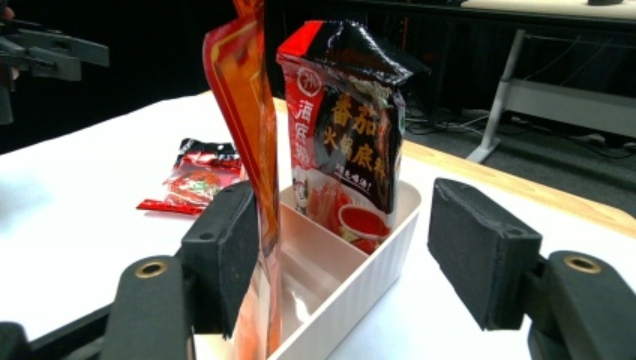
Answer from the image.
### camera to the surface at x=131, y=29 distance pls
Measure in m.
1.2 m

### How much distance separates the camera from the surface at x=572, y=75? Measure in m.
1.6 m

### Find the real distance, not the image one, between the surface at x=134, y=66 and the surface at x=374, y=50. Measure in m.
1.4 m

